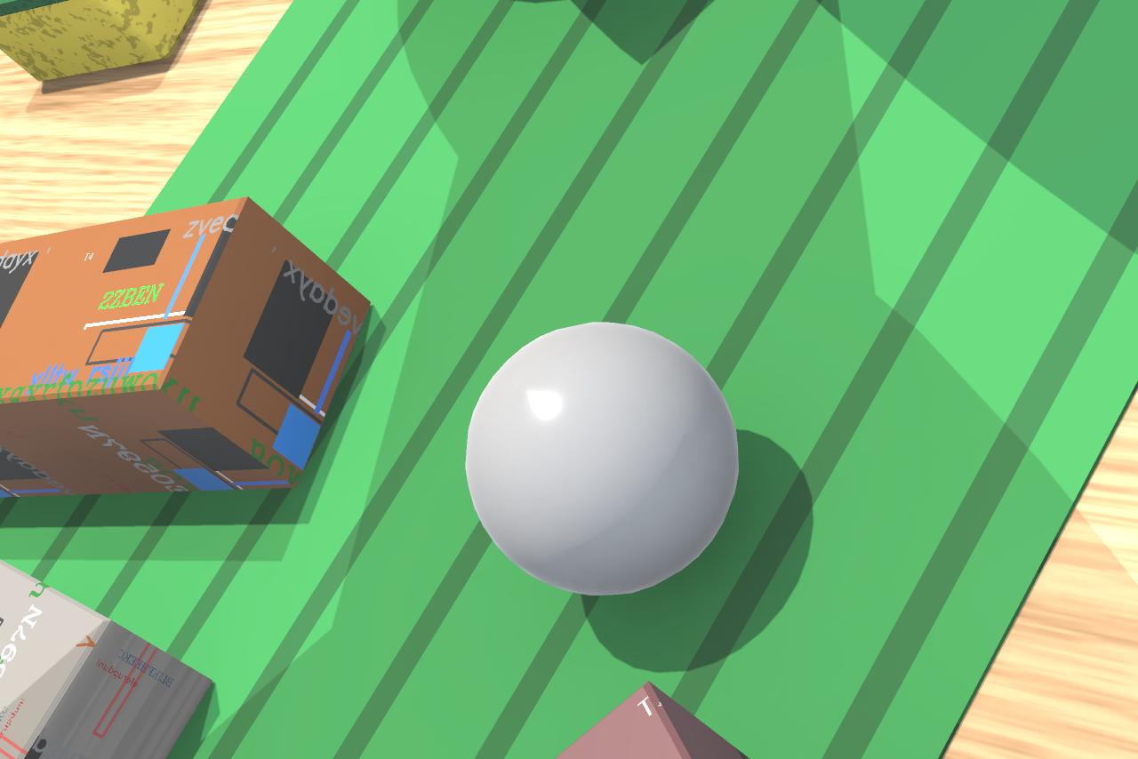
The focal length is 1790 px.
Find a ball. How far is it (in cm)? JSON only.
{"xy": [602, 459], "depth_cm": 26.0}
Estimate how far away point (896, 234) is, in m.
0.301
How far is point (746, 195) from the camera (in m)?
0.328
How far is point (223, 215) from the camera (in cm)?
35.4
